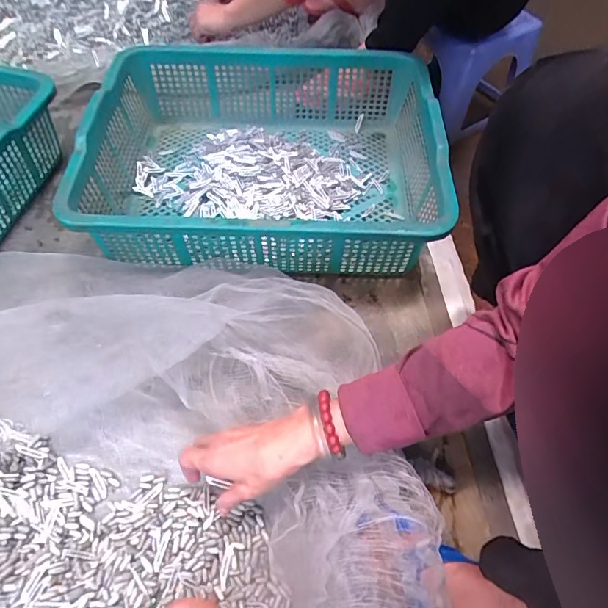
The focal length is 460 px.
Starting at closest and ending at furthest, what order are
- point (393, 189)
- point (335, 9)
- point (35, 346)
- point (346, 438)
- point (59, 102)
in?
point (346, 438) < point (35, 346) < point (393, 189) < point (59, 102) < point (335, 9)

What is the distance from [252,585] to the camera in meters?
0.435

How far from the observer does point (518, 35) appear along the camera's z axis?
0.909 meters

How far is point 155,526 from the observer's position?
45.5cm

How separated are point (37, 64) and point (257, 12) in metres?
0.431

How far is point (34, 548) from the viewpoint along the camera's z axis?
43.2 cm

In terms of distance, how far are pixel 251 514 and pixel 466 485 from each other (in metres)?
0.234

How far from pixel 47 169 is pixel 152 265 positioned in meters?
0.256

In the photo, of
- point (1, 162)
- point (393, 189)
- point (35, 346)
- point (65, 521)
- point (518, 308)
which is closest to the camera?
point (518, 308)

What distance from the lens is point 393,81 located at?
0.736 metres

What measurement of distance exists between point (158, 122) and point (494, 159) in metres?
0.614

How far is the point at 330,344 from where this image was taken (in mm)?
542

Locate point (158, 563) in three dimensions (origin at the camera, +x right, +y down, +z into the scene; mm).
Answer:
(-140, 250, 439)

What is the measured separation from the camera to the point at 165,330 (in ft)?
1.647

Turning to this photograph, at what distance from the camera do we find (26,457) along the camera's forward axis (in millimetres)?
478

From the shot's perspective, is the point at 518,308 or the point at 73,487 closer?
the point at 518,308

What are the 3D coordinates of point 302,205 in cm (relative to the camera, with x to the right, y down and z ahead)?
(-0.3, -14.7, 67.8)

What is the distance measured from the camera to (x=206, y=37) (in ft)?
2.913

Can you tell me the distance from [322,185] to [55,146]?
1.355 ft

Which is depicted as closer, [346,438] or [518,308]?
[518,308]

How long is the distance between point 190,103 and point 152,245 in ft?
1.170

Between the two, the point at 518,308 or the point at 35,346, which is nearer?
the point at 518,308

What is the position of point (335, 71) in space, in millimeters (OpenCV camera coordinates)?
(52, -389, 763)
